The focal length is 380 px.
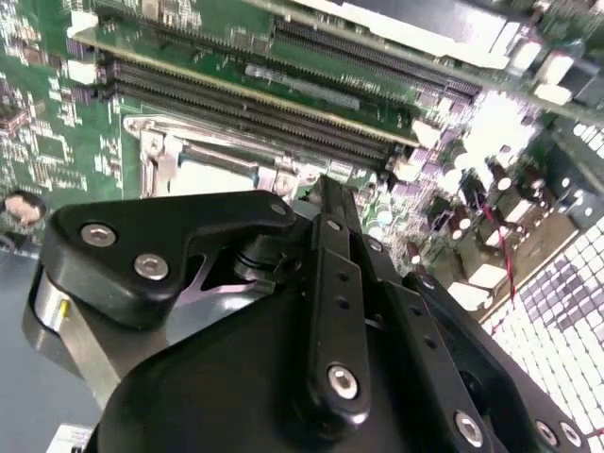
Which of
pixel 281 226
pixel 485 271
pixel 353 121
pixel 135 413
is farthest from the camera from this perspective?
pixel 485 271

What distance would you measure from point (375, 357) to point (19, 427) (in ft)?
0.672

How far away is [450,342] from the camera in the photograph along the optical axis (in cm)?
10.2

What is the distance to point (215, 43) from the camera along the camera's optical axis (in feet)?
0.516

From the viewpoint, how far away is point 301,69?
6.39 inches

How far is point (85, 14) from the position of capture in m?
0.139

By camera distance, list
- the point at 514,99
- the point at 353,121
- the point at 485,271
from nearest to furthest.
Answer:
the point at 353,121 < the point at 514,99 < the point at 485,271

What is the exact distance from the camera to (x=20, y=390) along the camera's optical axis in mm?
197

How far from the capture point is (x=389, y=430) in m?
0.066

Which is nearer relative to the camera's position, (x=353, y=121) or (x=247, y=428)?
(x=247, y=428)

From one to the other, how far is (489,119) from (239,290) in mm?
140

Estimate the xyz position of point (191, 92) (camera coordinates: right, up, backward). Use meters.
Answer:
(-0.050, 0.061, -0.171)

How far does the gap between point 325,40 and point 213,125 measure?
2.67 inches

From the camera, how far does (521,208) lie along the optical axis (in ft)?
0.599

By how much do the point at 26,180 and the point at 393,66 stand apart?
0.701 ft

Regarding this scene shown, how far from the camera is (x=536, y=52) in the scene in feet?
0.321

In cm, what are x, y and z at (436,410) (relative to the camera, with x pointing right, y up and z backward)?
(2.4, -3.2, -6.5)

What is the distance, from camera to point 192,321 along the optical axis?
0.249 metres

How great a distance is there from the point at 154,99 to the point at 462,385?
0.170 meters

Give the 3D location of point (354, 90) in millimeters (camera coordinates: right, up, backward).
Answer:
(24, 60, -166)

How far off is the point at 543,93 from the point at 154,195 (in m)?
0.185

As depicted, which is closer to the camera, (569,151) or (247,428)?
(247,428)

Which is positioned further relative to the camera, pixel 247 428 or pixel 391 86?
pixel 391 86
